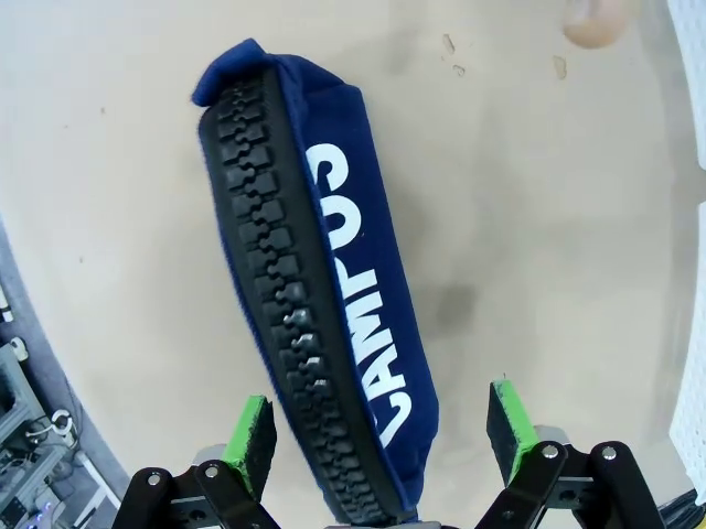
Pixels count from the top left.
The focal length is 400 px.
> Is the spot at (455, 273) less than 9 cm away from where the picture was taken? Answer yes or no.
No.
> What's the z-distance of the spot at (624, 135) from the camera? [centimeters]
About 17.0 cm.
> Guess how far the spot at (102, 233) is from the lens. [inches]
About 8.3 in.
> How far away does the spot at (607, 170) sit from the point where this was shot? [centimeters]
About 17.7 cm.
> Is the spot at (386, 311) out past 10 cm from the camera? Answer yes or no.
Yes.
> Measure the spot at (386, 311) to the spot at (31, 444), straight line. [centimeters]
About 220.2 cm.
